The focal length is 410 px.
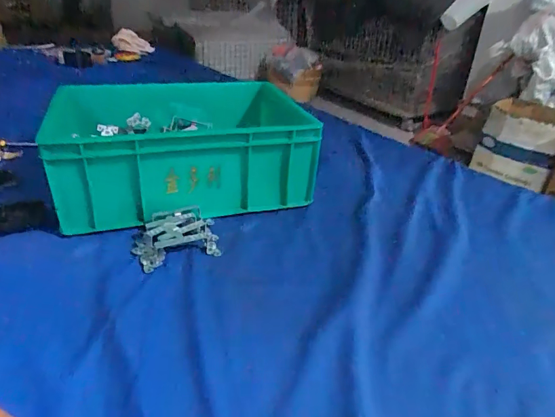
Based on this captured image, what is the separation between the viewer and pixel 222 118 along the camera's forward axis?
2.730ft

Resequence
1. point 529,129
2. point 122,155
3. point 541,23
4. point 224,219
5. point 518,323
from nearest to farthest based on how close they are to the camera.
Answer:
point 518,323 → point 122,155 → point 224,219 → point 529,129 → point 541,23

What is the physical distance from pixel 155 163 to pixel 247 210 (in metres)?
0.17

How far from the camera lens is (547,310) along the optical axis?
0.51 meters

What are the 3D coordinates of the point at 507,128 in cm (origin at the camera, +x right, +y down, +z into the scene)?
(122.8, -42.9, 220.2)

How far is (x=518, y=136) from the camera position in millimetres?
2160

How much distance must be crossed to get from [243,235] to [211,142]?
148mm

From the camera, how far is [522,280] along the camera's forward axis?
0.57 meters

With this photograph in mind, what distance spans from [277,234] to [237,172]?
0.374 feet

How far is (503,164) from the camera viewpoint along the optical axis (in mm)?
2252

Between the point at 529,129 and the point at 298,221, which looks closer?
the point at 298,221

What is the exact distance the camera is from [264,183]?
662 millimetres

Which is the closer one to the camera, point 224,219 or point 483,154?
point 224,219

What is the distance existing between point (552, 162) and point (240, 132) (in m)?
2.08

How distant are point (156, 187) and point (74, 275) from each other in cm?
16.6

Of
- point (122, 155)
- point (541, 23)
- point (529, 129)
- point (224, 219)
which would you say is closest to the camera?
point (122, 155)

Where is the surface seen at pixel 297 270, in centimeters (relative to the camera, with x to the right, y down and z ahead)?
(2.7, 8.5, 56.6)

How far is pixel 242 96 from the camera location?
786 mm

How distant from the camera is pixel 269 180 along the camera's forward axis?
0.66 metres

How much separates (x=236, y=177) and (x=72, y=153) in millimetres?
229

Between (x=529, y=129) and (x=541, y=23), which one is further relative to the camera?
(x=541, y=23)

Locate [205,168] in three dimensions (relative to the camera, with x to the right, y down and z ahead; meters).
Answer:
(-0.108, -0.059, 0.619)

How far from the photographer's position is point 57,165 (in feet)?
1.78
